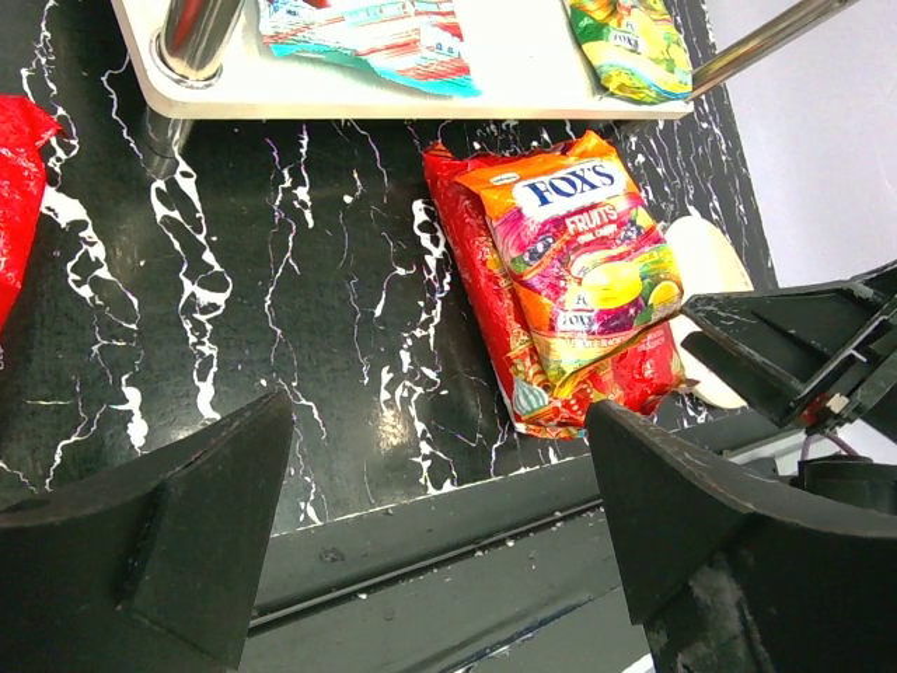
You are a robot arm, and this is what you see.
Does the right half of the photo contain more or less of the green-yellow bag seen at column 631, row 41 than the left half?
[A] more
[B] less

A

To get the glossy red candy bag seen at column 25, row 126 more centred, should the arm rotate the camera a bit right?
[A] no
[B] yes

A

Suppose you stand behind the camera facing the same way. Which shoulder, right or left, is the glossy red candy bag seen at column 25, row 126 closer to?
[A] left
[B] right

A

